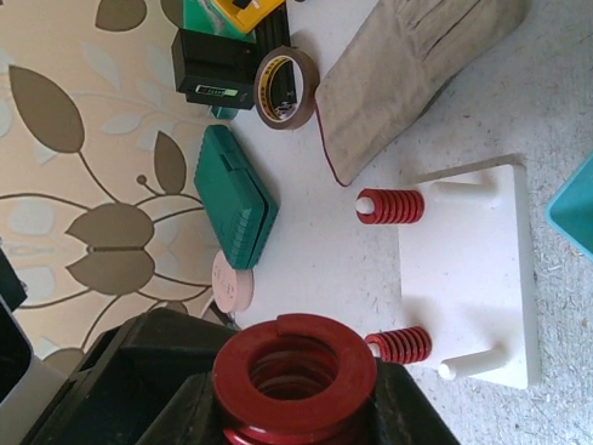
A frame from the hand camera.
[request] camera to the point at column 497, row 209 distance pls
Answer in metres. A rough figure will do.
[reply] 0.35 metres.
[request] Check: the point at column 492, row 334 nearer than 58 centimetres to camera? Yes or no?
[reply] Yes.
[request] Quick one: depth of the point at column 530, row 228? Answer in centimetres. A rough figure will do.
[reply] 34 centimetres.
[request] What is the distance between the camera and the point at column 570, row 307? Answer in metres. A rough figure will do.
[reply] 0.31 metres.
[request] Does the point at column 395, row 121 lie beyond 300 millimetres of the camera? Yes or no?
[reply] Yes.
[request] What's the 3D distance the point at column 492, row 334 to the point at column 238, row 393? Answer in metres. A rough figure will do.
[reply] 0.31 metres.
